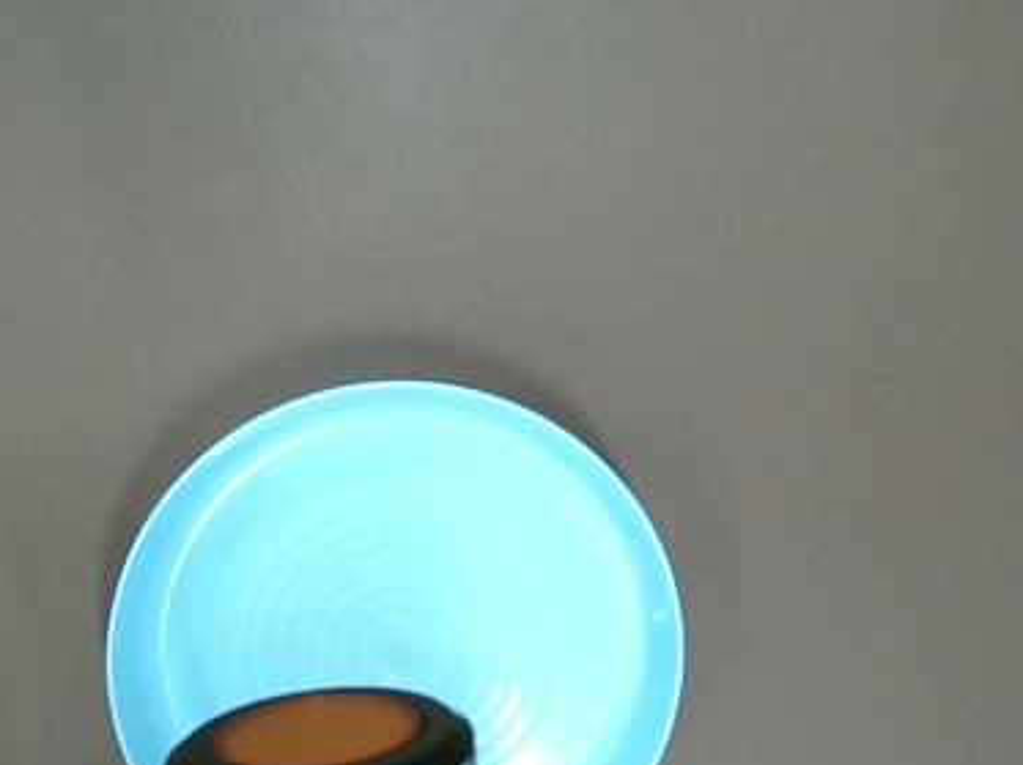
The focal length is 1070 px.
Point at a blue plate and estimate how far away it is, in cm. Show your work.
Position in the image: (412, 536)
Edge pixels: (124, 572), (682, 663)
Size in pixels = sqrt((682 - 124)^2 + (663 - 572)^2) = 565 px
True size ≈ 18.3 cm
Distance from the camera = focal length * true size / size in pixels = 1070 * 18.3 / 565 = 34.7 cm
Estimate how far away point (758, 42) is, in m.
0.330
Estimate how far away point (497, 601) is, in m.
0.357
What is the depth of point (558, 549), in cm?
35.4
